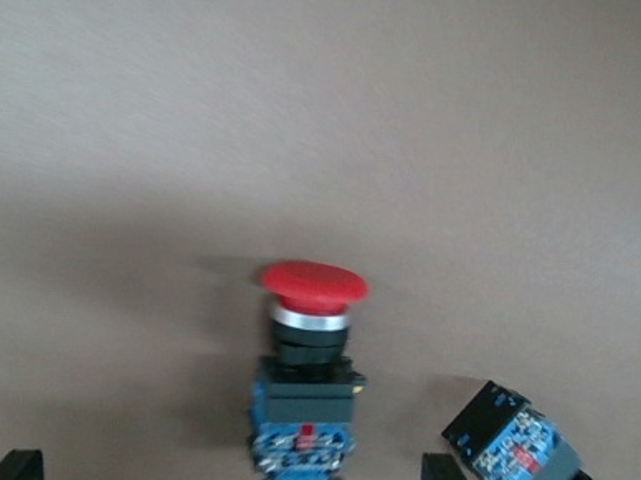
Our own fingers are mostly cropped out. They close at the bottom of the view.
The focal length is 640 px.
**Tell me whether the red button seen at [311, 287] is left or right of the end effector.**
right

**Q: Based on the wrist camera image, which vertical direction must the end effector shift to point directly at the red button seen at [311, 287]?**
up

